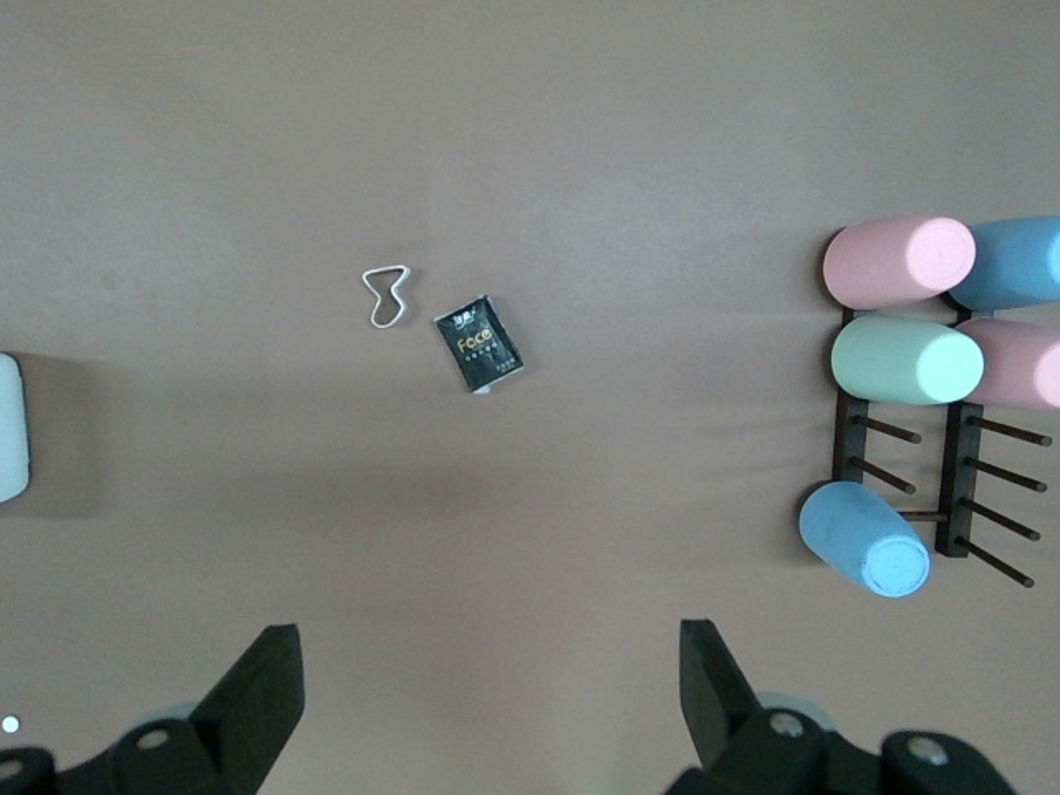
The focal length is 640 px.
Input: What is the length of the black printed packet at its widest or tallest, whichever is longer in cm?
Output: roughly 7.0 centimeters
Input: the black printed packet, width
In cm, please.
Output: roughly 4.9 centimeters
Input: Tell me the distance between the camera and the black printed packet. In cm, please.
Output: roughly 56.7 centimeters
